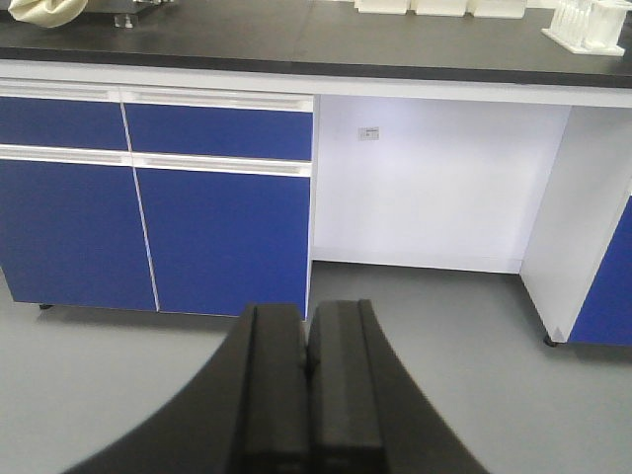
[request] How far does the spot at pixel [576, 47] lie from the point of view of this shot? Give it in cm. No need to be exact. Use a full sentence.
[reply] The z-distance from the camera to the spot at pixel [576, 47] is 102cm.
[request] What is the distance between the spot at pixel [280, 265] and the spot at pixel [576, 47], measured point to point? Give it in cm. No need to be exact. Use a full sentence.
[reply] From the spot at pixel [280, 265] to the spot at pixel [576, 47] it is 79cm.
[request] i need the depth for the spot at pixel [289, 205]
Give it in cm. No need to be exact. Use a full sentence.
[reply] The distance from the camera to the spot at pixel [289, 205] comes out to 109cm.
